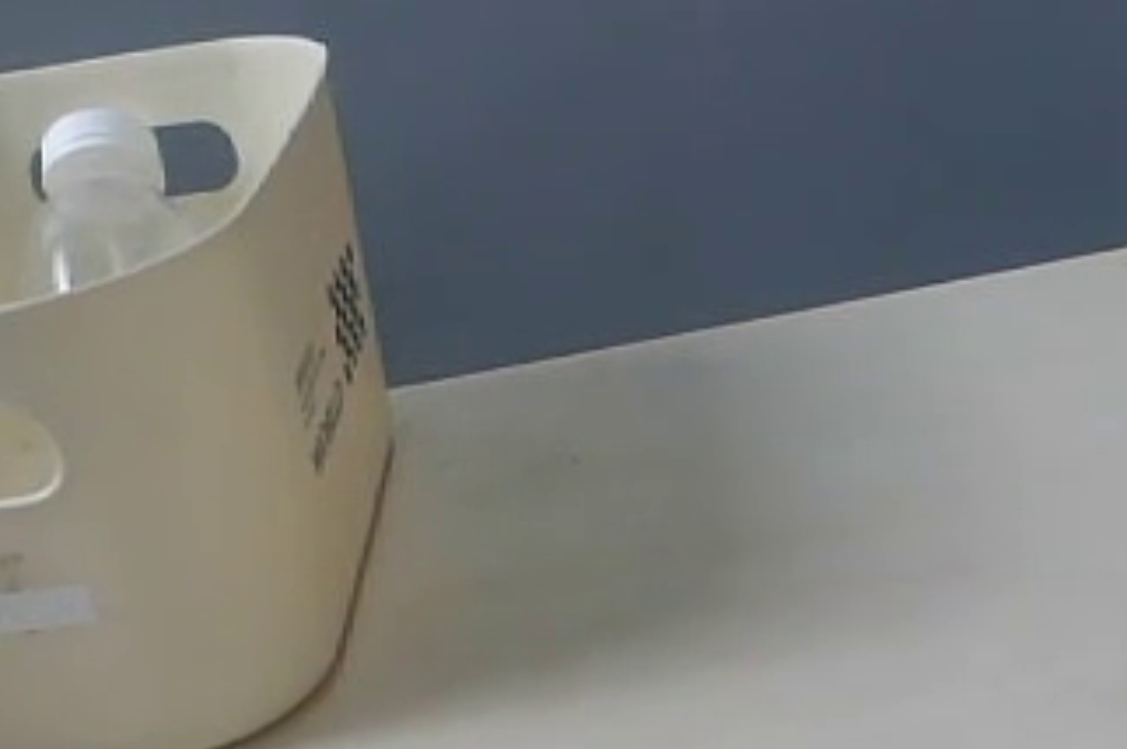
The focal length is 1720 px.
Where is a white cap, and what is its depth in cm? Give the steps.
Location: (92, 141)
Edge pixels: (40, 150), (159, 150)
Apparent size = 159 - 40 = 119 px
Actual size ≈ 4.1 cm
Distance = focal length · actual size / apparent size = 1720 · 4.1 / 119 = 59.3 cm
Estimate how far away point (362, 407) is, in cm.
57.9
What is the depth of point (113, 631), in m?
0.456
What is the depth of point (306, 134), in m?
0.520
